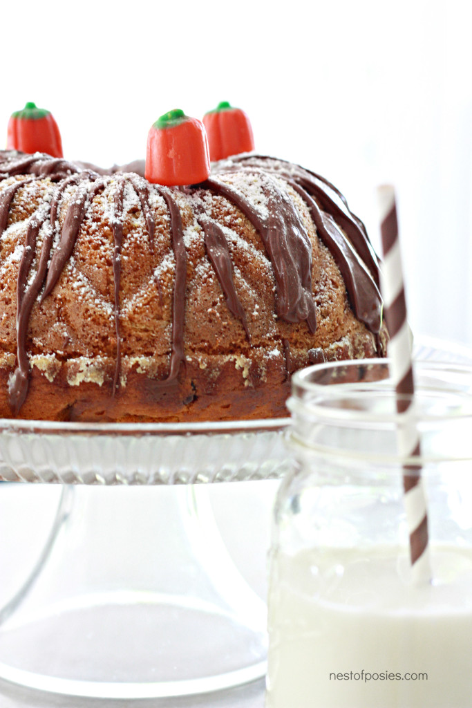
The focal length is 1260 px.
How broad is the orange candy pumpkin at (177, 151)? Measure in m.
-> 0.025m.
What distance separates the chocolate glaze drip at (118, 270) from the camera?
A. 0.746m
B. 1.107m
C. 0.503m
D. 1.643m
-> C.
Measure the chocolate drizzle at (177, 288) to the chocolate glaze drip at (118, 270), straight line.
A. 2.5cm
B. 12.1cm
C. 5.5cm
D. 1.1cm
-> A.
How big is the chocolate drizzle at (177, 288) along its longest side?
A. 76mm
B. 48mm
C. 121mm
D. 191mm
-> A.
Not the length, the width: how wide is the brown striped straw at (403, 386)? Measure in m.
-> 0.006m.
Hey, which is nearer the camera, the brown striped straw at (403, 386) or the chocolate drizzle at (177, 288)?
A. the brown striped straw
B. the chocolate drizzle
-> A.
